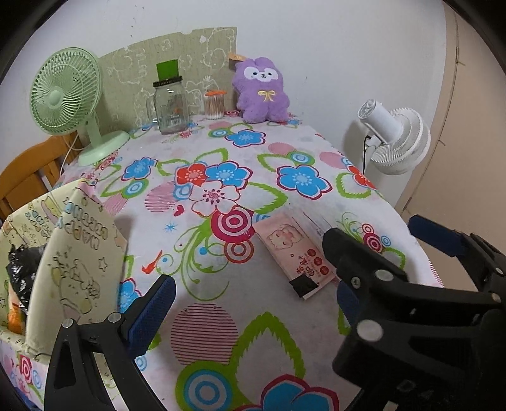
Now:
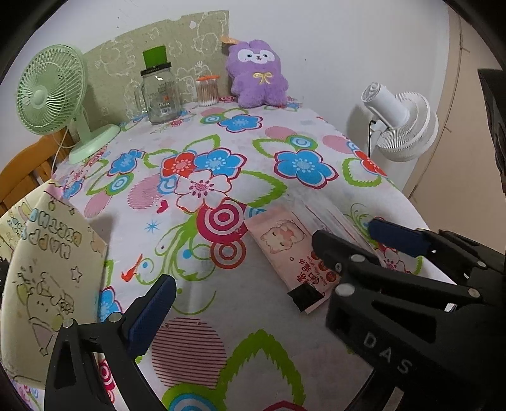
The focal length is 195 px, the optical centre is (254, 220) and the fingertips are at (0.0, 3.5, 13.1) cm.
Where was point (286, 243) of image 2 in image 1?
[287, 243]
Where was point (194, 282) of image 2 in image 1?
[210, 274]
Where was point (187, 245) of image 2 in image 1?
[203, 244]
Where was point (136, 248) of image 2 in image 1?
[156, 245]
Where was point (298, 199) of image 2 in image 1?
[297, 207]
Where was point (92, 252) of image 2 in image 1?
[115, 246]
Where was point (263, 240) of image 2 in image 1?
[269, 240]
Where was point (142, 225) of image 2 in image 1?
[161, 226]
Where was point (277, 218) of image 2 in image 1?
[280, 223]
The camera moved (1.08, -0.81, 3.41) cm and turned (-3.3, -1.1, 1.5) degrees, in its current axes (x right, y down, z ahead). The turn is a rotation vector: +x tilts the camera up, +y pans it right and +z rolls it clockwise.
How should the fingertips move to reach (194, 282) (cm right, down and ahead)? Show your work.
Match in image 1: (210, 274)
Lens distortion: too large to triangulate
Estimated depth: about 14.3 cm
Right of the camera: about -4.7 cm
Down from the camera: about 4.8 cm
Offset = (right, down, depth) - fingertips = (-4.7, 4.8, 14.3) - (0.0, 3.5, 13.1) = (-4.7, 1.3, 1.2) cm
If I closed now, would that point be between the fingertips? maybe
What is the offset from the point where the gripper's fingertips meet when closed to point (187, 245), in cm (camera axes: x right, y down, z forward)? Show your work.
Match in image 1: (203, 244)
Lens distortion: small
With the camera's turn undone = (203, 244) rotated by (3.3, 1.1, -1.5) degrees = (208, 234)
Shift in x = 208 - 187 = 21 px
Pixels from centre = 208 - 254 = -46 px
Depth = (focal length * move right - pixels from centre * move ahead) / shift = (195 * 1.08 - (-46) * 3.41) / 21 = (210.6 - (-156.86)) / 21 = 367.46 / 21 = 17.5 cm
Right of the camera: about -6.4 cm
Down from the camera: about 2.3 cm
Offset = (right, down, depth) - fingertips = (-6.4, 2.3, 17.5) - (0.0, 3.5, 13.1) = (-6.4, -1.2, 4.4) cm
If I closed now, would that point be between the fingertips? no
